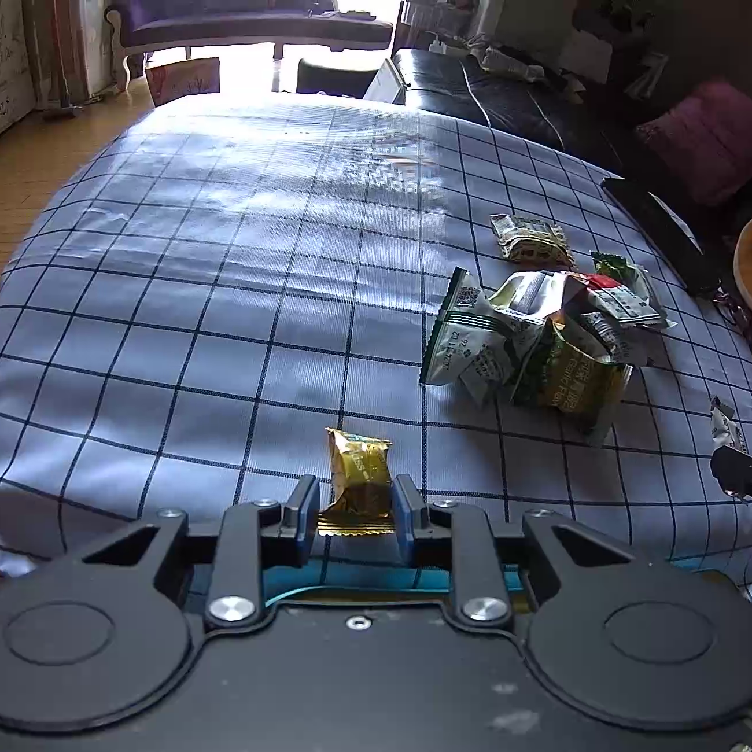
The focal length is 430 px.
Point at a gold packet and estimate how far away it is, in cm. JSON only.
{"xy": [361, 479], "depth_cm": 15.1}
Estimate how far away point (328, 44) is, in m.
1.856
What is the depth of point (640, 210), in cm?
37.0
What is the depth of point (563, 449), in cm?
21.5
